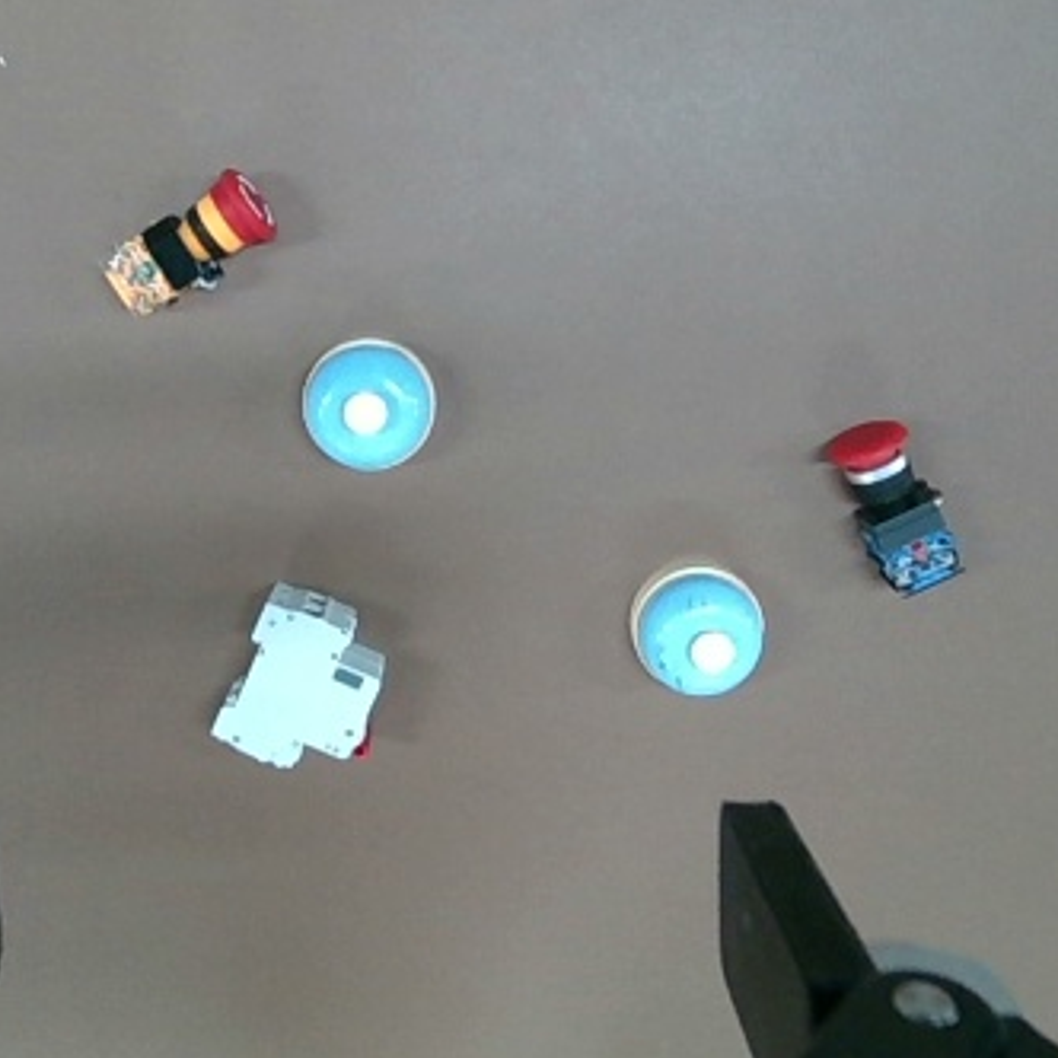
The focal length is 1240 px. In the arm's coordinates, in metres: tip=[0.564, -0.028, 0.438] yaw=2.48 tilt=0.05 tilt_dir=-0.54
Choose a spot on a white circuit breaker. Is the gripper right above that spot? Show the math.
White circuit breaker: at (307, 693)
Where the gripper would land: (448, 393)
Gap right in the picture ~ -0.068 m
Gap up in the picture ~ -0.139 m
Picture right, in the arm's axes = (cos(yaw), sin(yaw)) = (cos(2.48), sin(2.48)) = (-0.789, 0.614)
Picture up, in the arm's axes = (-sin(yaw), cos(yaw)) = (-0.614, -0.789)
Move = gap right * picture right + gap up * picture up = -0.068 * (-0.789, 0.614) + (-0.139) * (-0.614, -0.789) = (0.139, 0.068) m
Target = tip + move = (0.564, -0.028) + (0.139, 0.068) = (0.703, 0.040) m
Length of the move = sqrt(0.139**2 + 0.068**2) = 0.155 m
Lined up (within 0.02 m)? 0.155 >= 0.02, so no
